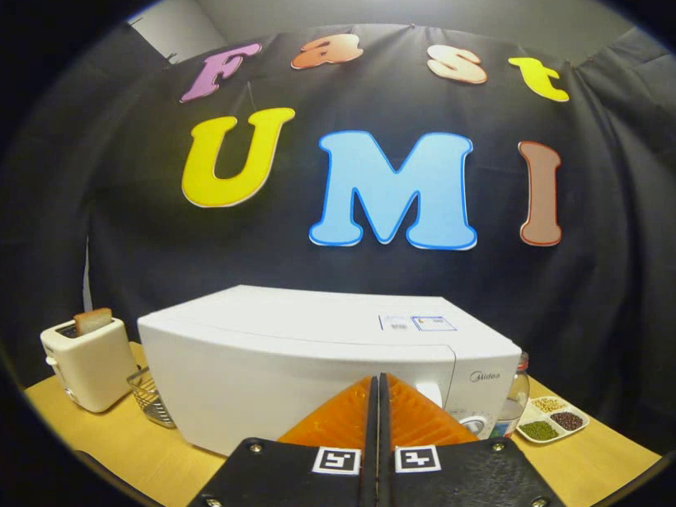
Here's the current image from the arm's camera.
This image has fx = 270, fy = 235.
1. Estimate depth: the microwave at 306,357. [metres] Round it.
0.20 metres
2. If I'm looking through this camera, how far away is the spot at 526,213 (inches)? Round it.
19 inches
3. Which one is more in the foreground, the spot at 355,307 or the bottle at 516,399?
The bottle at 516,399
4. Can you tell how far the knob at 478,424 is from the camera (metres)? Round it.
0.19 metres
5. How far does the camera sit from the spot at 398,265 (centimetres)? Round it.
52 centimetres
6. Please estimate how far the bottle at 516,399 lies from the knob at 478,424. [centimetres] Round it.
7 centimetres
